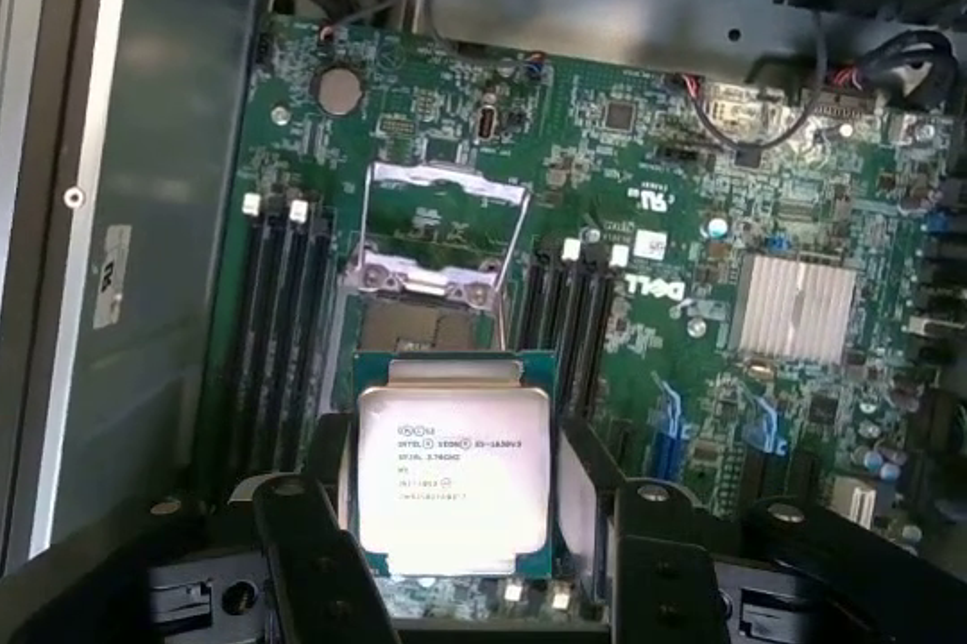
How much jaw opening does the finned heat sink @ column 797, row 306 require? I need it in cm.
around 4.7 cm
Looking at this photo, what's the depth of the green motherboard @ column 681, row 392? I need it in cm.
around 30.8 cm
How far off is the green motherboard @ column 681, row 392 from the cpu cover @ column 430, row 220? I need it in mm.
around 134 mm
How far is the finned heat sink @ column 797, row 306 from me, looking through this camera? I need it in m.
around 0.295 m
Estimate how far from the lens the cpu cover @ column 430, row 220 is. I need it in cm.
around 31.0 cm
